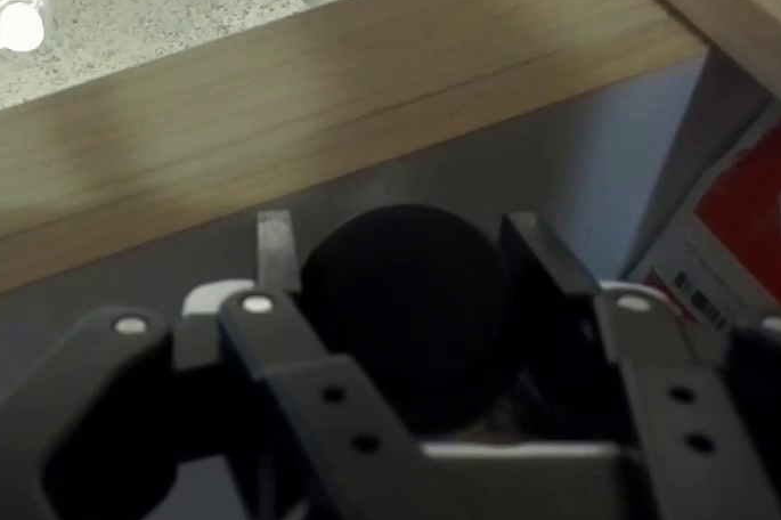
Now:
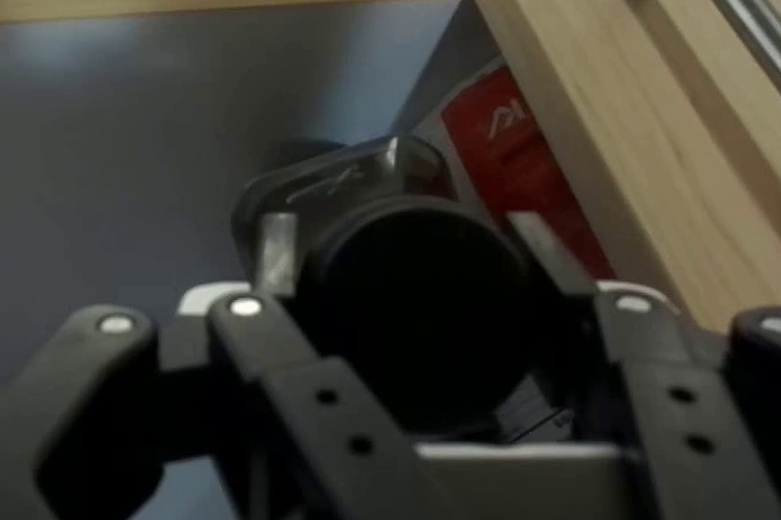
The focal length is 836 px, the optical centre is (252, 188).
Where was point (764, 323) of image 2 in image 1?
on the gripper
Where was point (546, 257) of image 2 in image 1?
on the gripper
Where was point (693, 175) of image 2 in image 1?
out of view
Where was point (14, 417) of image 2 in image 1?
on the gripper
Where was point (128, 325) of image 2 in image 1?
on the gripper
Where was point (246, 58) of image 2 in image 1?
hidden
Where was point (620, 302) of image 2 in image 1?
on the gripper
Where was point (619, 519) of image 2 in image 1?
on the gripper
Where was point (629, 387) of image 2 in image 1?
on the gripper
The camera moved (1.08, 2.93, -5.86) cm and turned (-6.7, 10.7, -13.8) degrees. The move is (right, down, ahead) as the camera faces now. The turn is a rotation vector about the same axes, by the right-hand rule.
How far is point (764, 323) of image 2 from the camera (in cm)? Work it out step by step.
In image 1: it moves with the camera, so can't triangulate
Depth by eye ≈ 12.2 cm
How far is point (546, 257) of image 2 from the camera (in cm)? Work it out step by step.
In image 1: it moves with the camera, so can't triangulate
Depth by eye ≈ 15.1 cm
